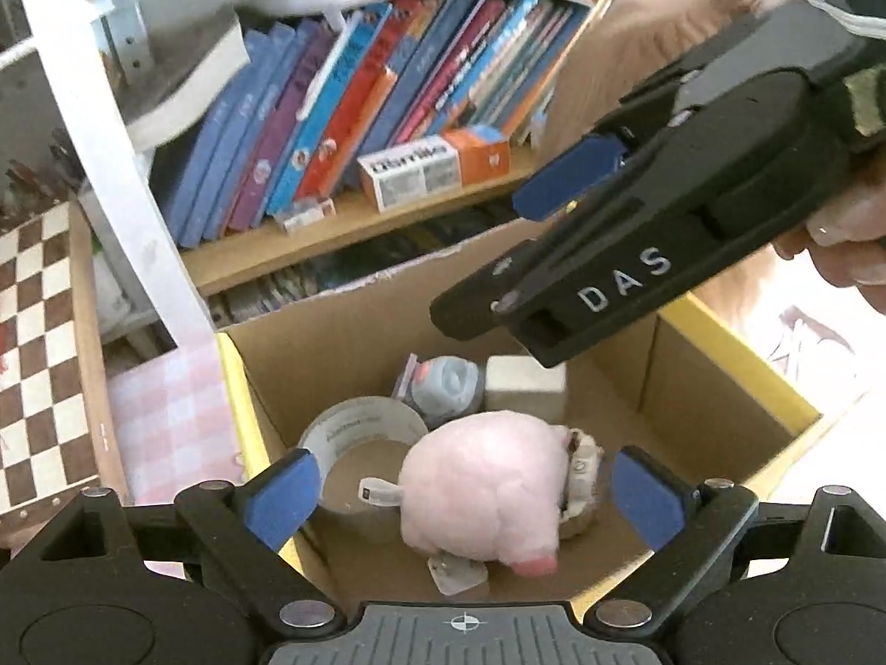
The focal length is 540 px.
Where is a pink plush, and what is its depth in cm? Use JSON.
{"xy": [484, 483], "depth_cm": 22.6}
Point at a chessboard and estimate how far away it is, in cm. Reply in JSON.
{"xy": [41, 421], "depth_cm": 29.6}
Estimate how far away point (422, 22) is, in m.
0.454
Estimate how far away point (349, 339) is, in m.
0.323
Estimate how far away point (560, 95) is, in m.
0.365
